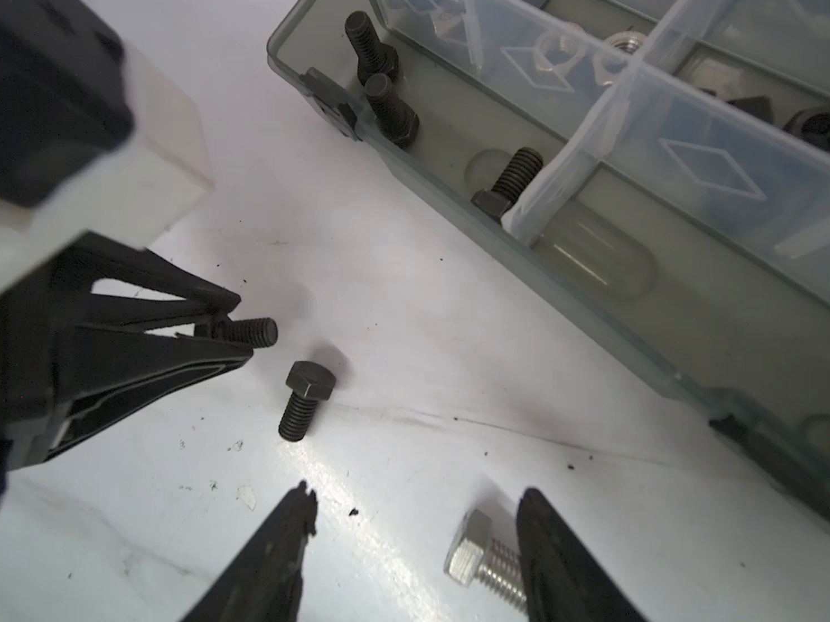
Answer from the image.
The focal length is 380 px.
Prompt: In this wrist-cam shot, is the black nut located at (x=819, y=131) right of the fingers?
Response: yes

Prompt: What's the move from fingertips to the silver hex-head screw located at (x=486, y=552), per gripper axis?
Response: right by 2.9cm; down by 5.4cm; forward by 2.2cm

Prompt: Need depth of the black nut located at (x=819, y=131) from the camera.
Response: 13.9cm

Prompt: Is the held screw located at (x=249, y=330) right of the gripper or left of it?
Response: left

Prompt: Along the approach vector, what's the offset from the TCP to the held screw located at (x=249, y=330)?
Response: 10.0cm

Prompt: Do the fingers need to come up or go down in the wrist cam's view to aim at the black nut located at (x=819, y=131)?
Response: up

